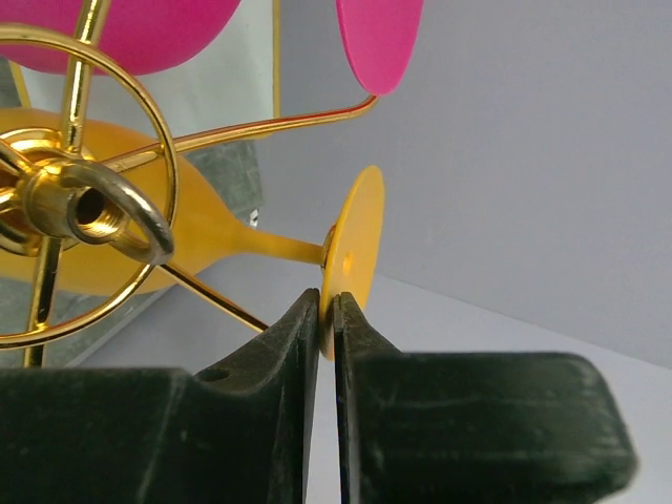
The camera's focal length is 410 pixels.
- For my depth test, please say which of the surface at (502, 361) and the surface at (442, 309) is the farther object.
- the surface at (442, 309)
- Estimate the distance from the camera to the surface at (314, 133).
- 54.9 cm
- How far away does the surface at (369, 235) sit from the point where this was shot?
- 17.7 cm
